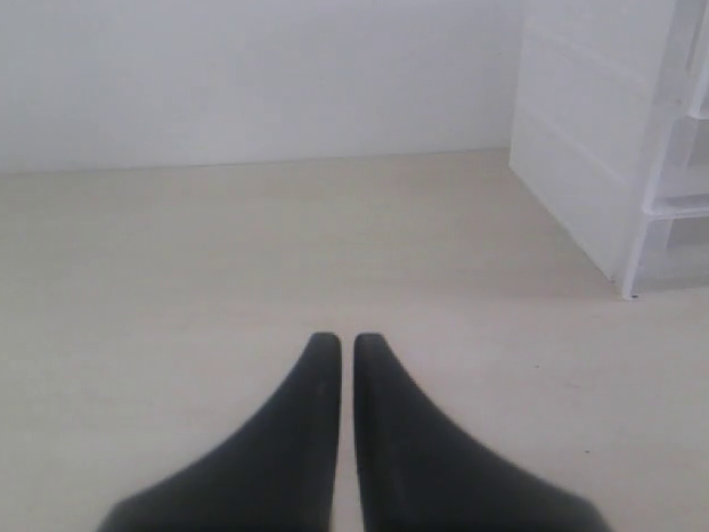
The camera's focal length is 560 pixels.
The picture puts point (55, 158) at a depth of 681 mm.
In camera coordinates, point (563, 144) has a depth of 502 mm.
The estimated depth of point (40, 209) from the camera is 612 mm.
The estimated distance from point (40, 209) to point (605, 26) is 574 mm.
